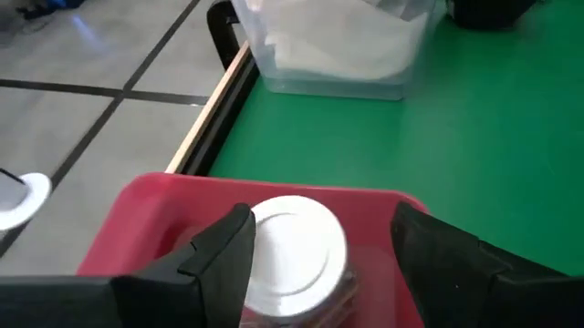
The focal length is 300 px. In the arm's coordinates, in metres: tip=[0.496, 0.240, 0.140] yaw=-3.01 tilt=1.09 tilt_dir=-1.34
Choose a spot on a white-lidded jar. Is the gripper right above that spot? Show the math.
White-lidded jar: at (297, 245)
Going straight down, the gripper lands at: (322, 218)
Error right in the image ≈ -0.009 m
Error up in the image ≈ -0.012 m
Image right, in the arm's axes = (cos(yaw), sin(yaw)) = (cos(-3.01), sin(-3.01)) = (-0.991, -0.131)
Image up, in the arm's axes = (-sin(yaw), cos(yaw)) = (0.131, -0.991)
Move = error right × image right + error up × image up = -0.009 × (-0.991, -0.131) + (-0.012) × (0.131, -0.991) = (0.007, 0.013) m
Target = tip + move = (0.496, 0.240) + (0.007, 0.013) = (0.503, 0.253) m
Length of the move = √(0.007² + 0.013²) = 0.015 m
Lined up (within 0.02 m)? 0.015 < 0.02, so yes
